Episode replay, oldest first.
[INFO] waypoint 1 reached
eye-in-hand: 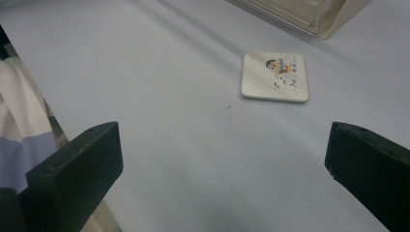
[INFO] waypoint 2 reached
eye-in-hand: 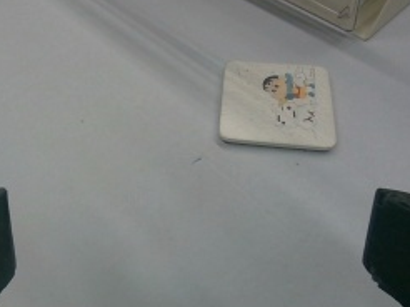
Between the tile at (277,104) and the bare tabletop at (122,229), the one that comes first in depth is the bare tabletop.
